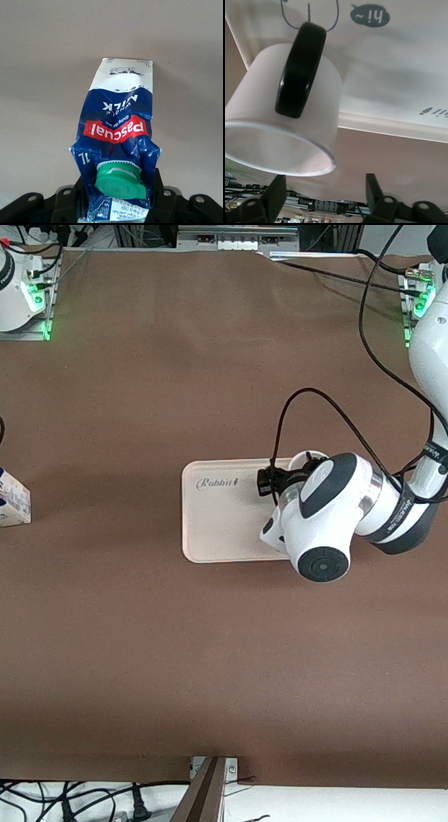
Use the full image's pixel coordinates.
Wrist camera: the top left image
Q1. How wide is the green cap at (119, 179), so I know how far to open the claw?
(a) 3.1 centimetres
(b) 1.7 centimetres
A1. (a) 3.1 centimetres

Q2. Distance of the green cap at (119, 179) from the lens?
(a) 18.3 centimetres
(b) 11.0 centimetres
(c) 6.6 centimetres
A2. (b) 11.0 centimetres

